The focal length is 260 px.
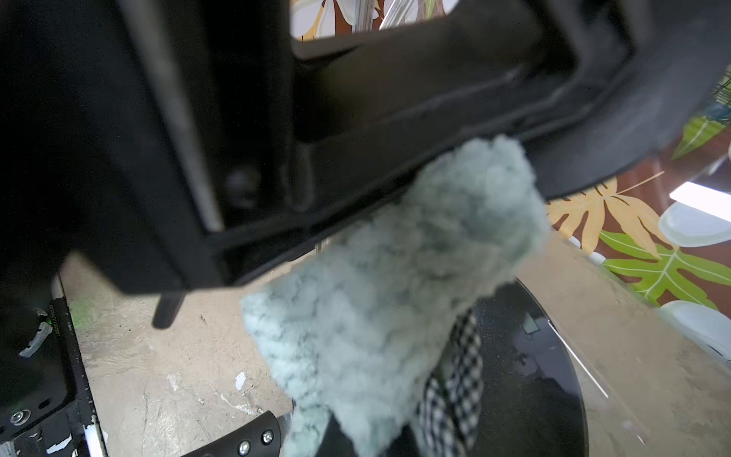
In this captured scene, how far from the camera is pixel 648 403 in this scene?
1.195ft

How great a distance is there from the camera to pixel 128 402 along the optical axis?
286 millimetres

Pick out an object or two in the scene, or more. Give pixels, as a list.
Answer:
- checked cloth (455, 376)

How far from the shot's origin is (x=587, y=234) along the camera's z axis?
51.9 centimetres

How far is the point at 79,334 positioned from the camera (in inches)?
12.42

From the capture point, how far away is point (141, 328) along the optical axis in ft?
1.08

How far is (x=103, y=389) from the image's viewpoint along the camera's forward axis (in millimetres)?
290

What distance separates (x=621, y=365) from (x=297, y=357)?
538 millimetres

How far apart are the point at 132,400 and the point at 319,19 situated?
2.444ft

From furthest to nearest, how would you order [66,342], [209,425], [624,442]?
[624,442] → [66,342] → [209,425]

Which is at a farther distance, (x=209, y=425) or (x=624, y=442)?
(x=624, y=442)

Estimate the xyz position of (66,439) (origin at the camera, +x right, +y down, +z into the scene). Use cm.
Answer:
(-30.2, 20.1, 26.0)

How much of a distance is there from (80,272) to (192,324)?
0.18 metres

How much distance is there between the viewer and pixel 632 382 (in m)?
0.38

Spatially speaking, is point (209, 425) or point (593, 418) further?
point (593, 418)

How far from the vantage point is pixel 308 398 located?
87 mm

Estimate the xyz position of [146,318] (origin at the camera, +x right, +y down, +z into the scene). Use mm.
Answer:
(-286, 111, 336)
